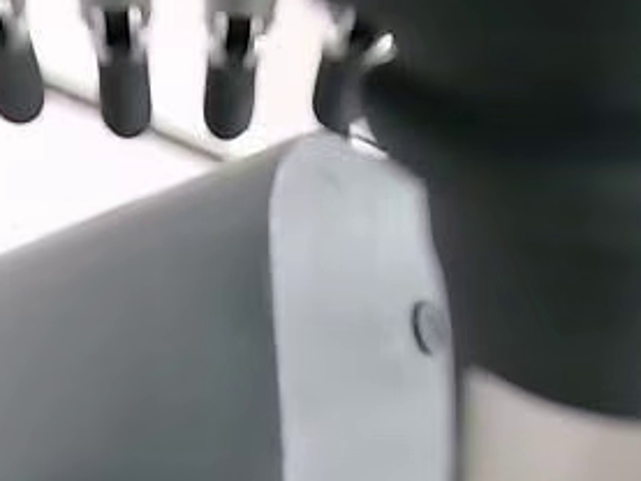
Input: Is it the spot at 325,378 or the spot at 350,188 that's farther from the camera?
Output: spot at 350,188
Input: Is it the spot at 544,186 or the spot at 301,220 that's farther from the camera?
Output: spot at 301,220
Input: Is it the spot at 130,12 or the spot at 42,306 that's farther from the camera?
Output: spot at 42,306
Input: What depth would a depth sensor at the camera report for the spot at 126,285 in cm?
Output: 25.9
Input: Could you tell me how far apart the spot at 42,306 and the spot at 126,285 really are in cm?
Output: 5.5
